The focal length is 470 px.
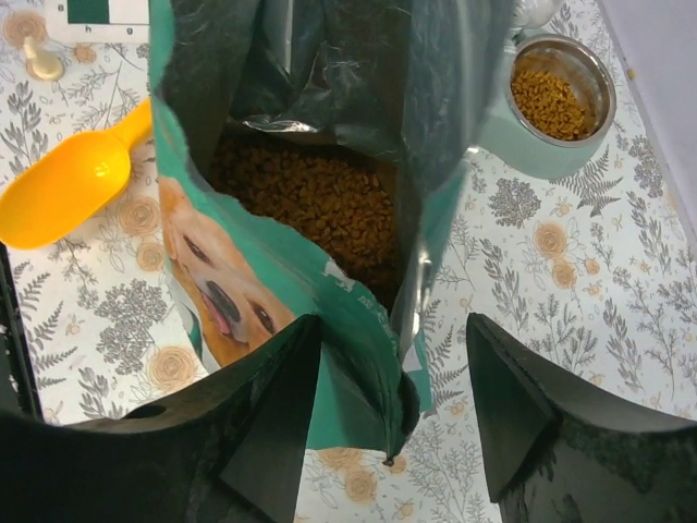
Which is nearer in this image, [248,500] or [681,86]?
[248,500]

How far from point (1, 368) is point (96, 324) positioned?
80 millimetres

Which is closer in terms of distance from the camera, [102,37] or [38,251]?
[38,251]

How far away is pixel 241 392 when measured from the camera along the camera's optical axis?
0.087 m

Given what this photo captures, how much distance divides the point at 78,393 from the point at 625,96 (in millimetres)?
684

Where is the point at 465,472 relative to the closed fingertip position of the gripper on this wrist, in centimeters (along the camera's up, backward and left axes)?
(-19.1, -31.0, -10.3)

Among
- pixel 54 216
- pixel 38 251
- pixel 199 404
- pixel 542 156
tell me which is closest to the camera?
pixel 199 404

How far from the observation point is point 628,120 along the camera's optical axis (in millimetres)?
556

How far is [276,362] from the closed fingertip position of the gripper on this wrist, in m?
0.053

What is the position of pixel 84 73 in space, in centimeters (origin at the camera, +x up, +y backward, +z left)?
(18.5, -48.9, 25.8)

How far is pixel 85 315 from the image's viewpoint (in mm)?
448

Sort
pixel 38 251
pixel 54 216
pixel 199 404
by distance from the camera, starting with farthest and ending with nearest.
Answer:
pixel 38 251
pixel 54 216
pixel 199 404

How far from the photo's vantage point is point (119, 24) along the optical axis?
50.1 cm

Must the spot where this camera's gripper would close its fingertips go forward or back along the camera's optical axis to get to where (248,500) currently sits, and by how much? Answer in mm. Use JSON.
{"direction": "back", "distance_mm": 64}

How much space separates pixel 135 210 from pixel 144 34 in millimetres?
187

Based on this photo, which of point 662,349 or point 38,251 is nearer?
point 38,251

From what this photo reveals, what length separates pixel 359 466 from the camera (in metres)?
0.449

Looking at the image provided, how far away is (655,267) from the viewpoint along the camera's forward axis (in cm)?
52.4

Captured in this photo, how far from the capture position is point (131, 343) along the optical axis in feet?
1.470

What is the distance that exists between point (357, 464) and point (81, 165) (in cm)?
37.3

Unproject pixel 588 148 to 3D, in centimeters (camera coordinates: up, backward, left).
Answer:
(12.2, -48.6, -26.0)

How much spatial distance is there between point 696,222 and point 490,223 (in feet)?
0.902

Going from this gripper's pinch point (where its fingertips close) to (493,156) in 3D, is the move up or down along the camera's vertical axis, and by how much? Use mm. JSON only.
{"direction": "up", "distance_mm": 140}

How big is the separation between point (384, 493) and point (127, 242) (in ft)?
1.118

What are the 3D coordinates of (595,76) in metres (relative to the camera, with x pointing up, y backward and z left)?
(0.209, -0.505, -0.278)

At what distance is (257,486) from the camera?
0.089m

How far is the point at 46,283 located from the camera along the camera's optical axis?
450 millimetres
